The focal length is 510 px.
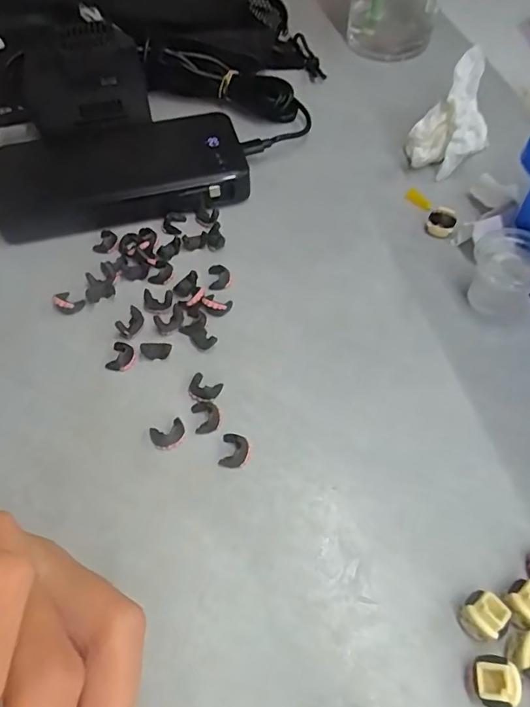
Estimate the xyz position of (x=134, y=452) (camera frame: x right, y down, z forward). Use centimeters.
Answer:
(-6.1, 4.7, 24.1)

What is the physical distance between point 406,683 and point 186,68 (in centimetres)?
40.0

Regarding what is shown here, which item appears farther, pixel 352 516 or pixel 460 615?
pixel 352 516

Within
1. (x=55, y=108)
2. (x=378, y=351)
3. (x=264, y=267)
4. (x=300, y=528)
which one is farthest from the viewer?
(x=55, y=108)

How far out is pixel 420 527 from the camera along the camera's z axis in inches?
8.61

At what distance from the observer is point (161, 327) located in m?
0.272

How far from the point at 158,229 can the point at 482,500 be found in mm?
235

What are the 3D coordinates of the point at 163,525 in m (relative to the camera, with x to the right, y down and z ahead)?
(-0.044, 0.074, 0.221)

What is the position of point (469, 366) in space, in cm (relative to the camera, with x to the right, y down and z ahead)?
(10.5, 0.7, 26.1)

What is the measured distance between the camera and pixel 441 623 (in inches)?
7.80

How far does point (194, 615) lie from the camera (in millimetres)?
200

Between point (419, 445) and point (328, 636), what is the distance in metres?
0.091

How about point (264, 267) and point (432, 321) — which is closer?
point (432, 321)

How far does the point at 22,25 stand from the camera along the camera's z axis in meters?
0.376

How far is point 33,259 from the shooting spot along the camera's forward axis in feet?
0.999

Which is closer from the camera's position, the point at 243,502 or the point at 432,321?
the point at 243,502

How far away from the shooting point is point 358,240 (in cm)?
32.9

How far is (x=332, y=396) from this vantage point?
25.4cm

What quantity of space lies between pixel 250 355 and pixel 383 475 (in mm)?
91

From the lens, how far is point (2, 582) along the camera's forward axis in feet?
0.353

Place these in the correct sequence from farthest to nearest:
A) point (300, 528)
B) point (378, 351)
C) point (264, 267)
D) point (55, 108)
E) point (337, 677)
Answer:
point (55, 108), point (264, 267), point (378, 351), point (300, 528), point (337, 677)

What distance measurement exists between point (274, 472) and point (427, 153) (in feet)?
0.791
